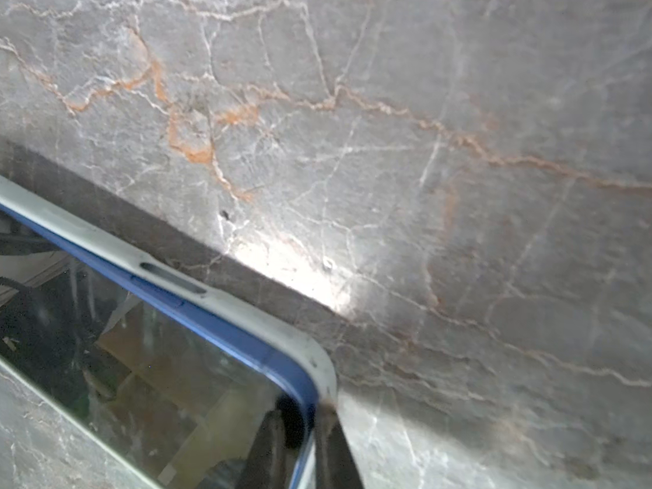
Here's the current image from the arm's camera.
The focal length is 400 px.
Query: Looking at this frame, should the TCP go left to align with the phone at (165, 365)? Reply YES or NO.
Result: YES
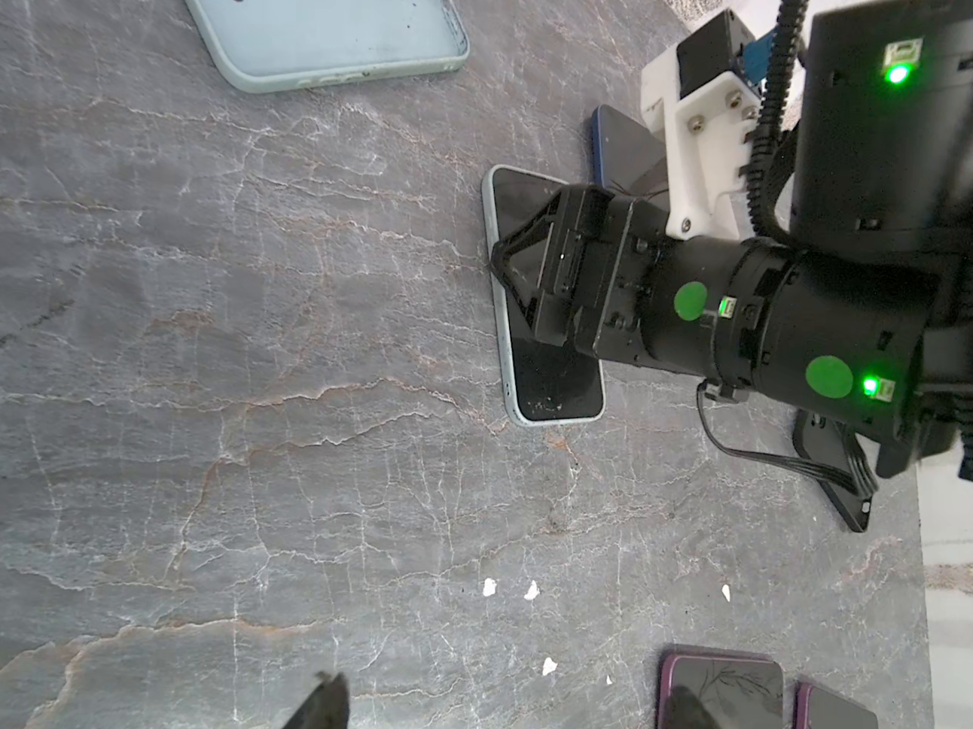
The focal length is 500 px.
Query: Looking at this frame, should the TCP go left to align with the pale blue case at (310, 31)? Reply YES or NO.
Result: YES
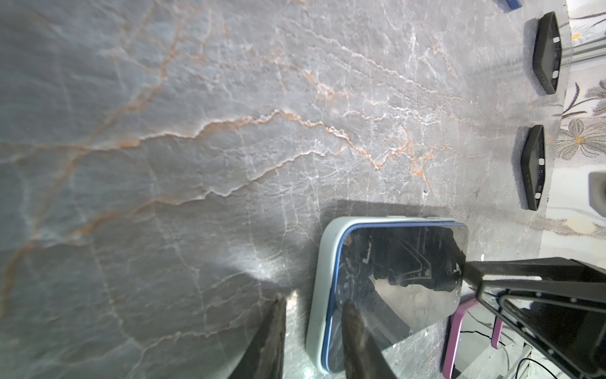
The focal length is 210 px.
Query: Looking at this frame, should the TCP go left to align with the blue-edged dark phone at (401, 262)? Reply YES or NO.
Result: NO
